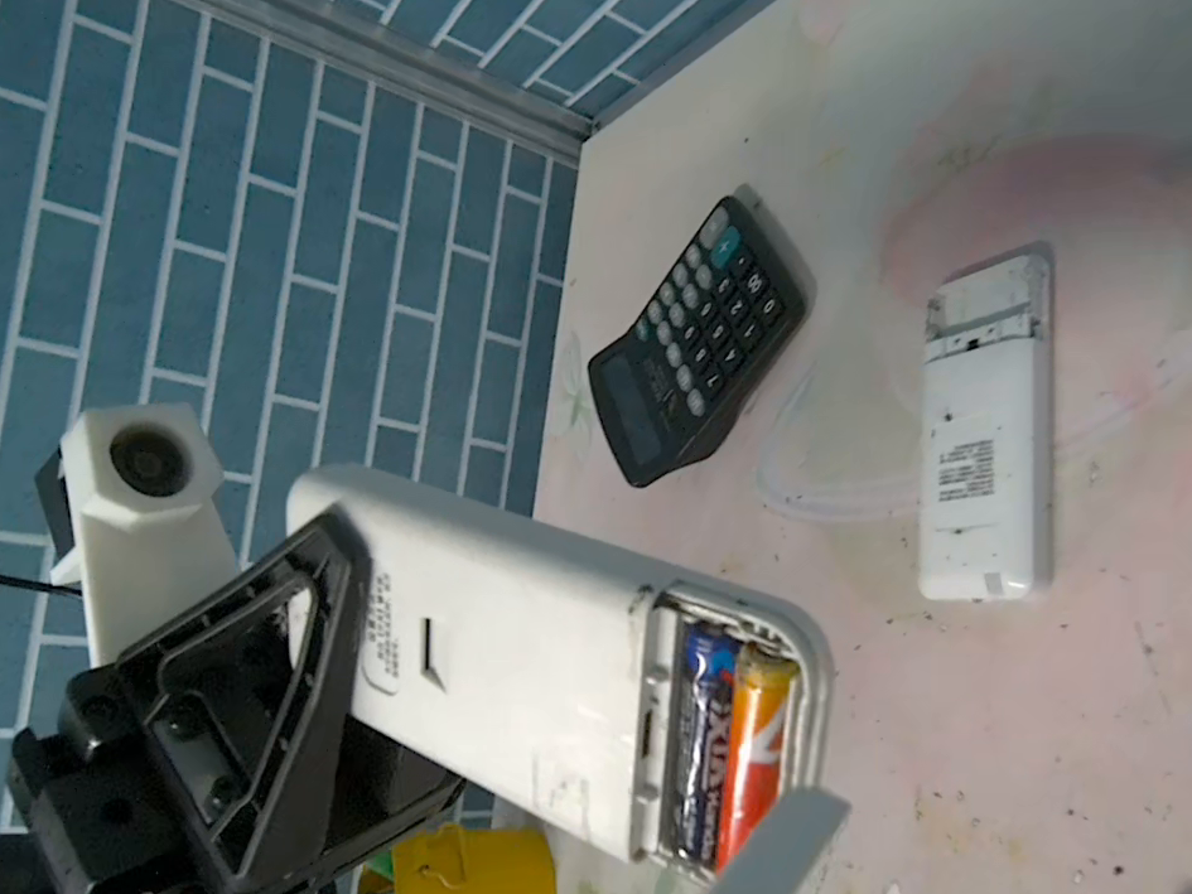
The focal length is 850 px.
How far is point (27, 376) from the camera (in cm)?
59.0
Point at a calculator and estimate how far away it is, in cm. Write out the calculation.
Pixel: (695, 339)
Edges: (613, 455), (780, 247)
Span in pixels = √((780 - 613)² + (455 - 247)²) = 267 px
Real span ≈ 15.3 cm
Distance from the camera = focal length × real span / span in pixels = 850 × 15.3 / 267 = 48.7 cm
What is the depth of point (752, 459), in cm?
48.8
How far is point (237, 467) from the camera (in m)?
0.66
